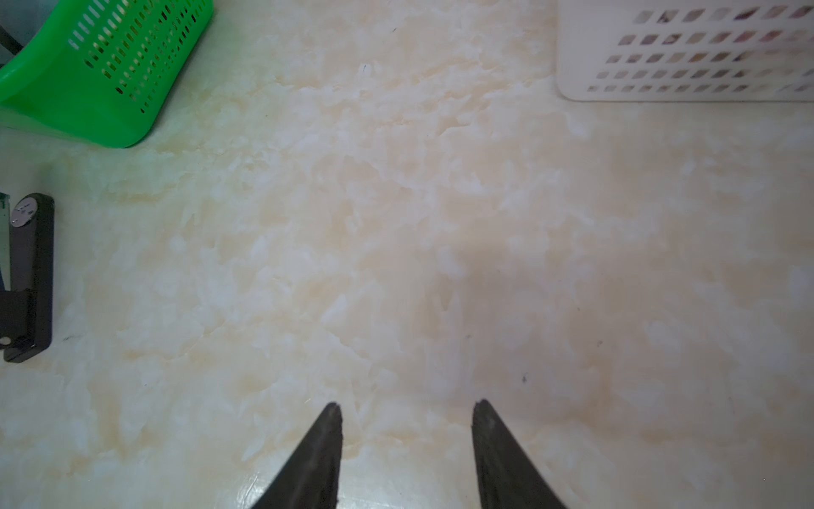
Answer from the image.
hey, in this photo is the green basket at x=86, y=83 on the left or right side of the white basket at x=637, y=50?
left
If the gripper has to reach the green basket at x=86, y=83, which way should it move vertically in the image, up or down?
up
